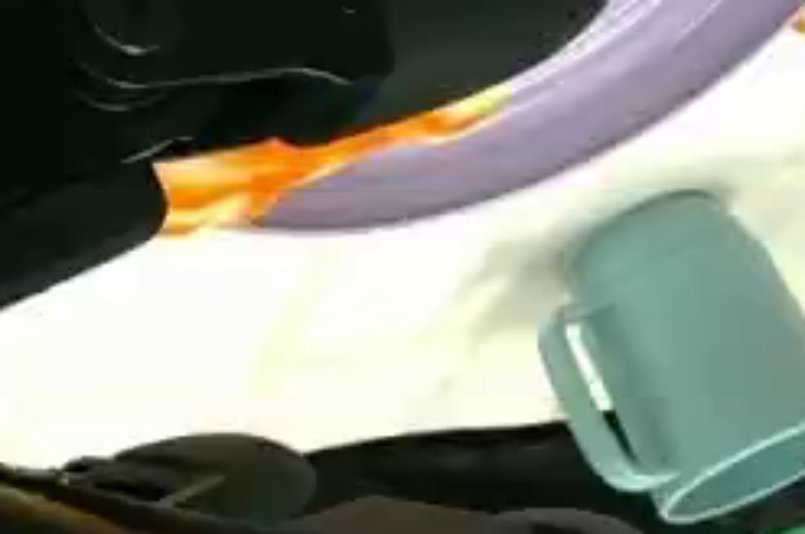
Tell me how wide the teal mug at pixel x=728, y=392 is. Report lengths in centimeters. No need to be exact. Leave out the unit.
9

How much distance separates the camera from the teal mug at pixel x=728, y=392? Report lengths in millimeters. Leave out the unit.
414

